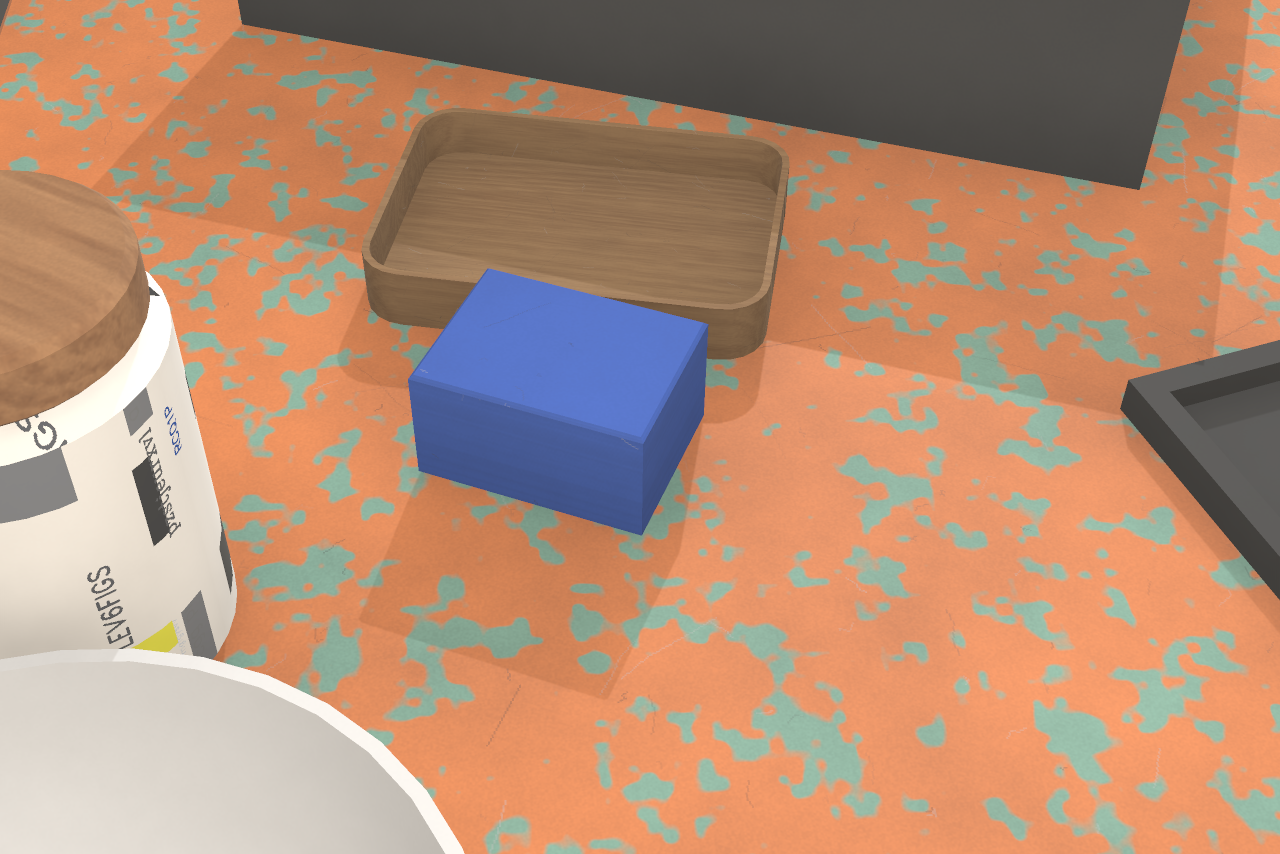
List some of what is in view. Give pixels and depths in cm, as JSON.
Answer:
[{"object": "block", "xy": [560, 399], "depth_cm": 38.4}]

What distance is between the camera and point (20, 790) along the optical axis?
1.045 feet

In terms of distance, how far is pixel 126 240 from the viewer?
30.8 cm

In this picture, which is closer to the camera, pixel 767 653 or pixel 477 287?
pixel 767 653

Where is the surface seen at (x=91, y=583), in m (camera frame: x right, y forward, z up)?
(-0.106, 0.321, -0.030)

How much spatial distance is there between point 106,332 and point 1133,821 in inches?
8.86

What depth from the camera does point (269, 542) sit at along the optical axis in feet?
1.298

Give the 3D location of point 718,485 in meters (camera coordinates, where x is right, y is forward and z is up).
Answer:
(0.019, 0.411, -0.014)

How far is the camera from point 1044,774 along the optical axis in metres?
0.351

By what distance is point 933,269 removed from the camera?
0.472 metres

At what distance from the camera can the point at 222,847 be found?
0.318 meters

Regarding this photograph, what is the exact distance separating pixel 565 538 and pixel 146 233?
172 mm

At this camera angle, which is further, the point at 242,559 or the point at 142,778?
the point at 242,559

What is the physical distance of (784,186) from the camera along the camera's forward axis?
471 millimetres

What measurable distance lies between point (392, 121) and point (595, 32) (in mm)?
70

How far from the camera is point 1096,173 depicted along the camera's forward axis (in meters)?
0.502

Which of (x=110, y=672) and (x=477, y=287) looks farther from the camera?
(x=477, y=287)

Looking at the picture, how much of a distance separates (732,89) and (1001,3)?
0.293 ft
